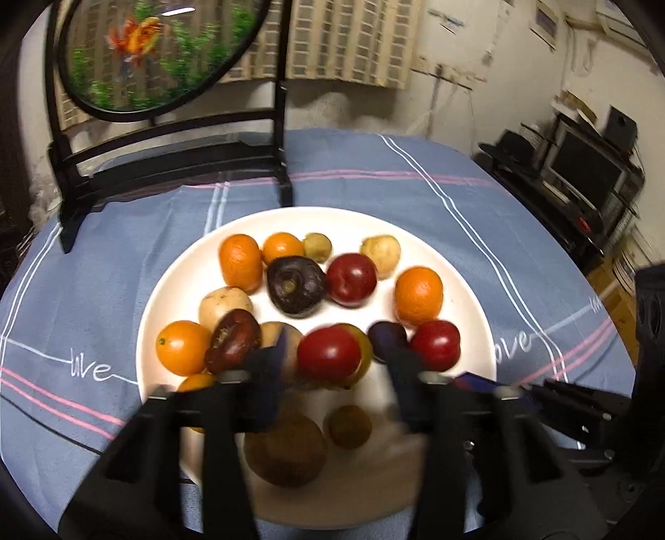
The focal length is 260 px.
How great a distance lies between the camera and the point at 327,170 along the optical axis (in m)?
0.359

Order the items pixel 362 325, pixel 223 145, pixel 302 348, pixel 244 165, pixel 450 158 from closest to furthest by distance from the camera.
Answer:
1. pixel 302 348
2. pixel 362 325
3. pixel 223 145
4. pixel 244 165
5. pixel 450 158

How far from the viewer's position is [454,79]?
2.630 ft

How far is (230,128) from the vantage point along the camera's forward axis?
807mm

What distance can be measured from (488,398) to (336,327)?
0.072 metres

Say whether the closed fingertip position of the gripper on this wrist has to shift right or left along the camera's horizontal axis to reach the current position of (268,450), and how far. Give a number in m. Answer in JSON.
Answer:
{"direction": "left", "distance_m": 0.031}

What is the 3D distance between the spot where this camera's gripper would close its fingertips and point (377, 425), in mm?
76

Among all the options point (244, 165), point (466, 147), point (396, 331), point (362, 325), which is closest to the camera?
point (396, 331)

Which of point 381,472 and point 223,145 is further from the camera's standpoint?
point 223,145

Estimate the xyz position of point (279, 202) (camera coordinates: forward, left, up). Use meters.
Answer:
(0.308, 0.066, 0.077)

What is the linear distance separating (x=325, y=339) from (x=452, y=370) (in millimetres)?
118

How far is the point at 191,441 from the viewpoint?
107 mm

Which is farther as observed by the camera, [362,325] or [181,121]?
[181,121]

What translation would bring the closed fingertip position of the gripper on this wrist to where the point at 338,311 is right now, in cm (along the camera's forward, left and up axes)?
(6.9, -0.5, -0.3)

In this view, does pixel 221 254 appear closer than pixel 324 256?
Yes

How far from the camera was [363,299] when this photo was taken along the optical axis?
0.187 m

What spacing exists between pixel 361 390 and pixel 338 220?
15.4cm

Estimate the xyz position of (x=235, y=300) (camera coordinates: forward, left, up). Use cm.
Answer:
(16.2, 6.5, -2.5)

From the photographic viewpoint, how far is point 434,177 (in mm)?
371

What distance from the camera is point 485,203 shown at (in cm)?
34.3

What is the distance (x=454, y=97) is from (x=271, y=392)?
1.240 meters

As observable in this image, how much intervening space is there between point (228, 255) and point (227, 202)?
0.507 ft

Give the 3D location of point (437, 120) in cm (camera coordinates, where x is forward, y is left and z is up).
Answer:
(93.2, -46.1, 62.9)

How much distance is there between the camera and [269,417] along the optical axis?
67 mm

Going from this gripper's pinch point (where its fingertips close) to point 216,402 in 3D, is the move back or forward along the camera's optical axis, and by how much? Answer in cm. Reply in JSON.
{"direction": "back", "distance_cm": 6.8}

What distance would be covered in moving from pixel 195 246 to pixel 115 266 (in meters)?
0.114

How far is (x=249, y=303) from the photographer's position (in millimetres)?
172
